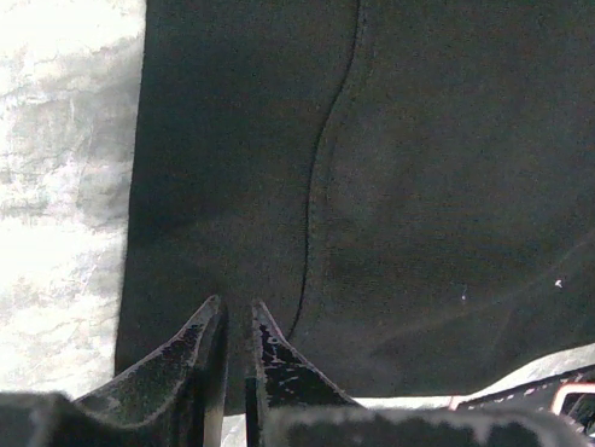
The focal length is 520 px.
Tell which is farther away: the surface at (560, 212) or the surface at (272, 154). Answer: The surface at (560, 212).
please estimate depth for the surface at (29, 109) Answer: Approximately 13.8 centimeters.
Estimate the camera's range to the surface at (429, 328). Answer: Approximately 27.6 centimeters.
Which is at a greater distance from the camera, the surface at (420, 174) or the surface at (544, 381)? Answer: The surface at (544, 381).
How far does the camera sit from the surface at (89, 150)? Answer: Approximately 15.1 centimeters.
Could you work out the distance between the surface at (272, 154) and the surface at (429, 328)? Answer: Approximately 14.8 centimeters.
